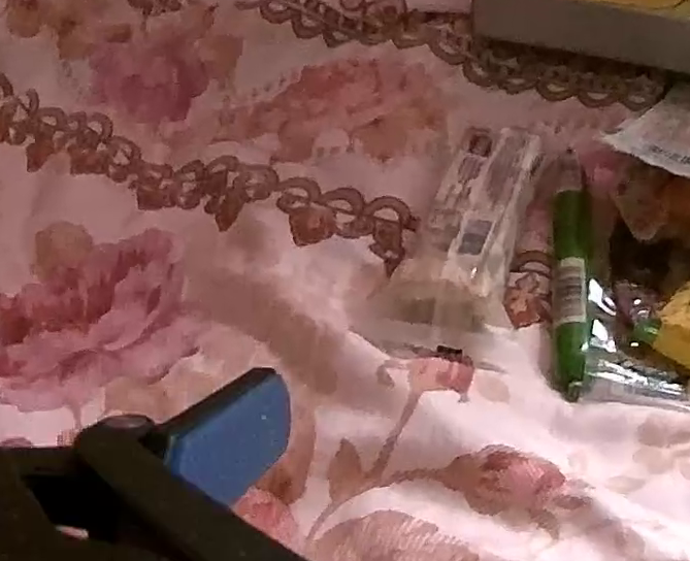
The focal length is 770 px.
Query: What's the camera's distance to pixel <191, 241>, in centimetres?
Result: 36.4 cm.
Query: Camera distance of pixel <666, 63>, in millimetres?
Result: 396 mm.
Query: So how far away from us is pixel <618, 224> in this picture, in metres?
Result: 0.335 m.
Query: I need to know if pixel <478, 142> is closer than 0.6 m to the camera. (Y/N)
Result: Y.
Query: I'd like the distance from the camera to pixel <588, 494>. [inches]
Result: 8.6 in.
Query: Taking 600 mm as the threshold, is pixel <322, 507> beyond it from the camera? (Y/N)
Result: N.
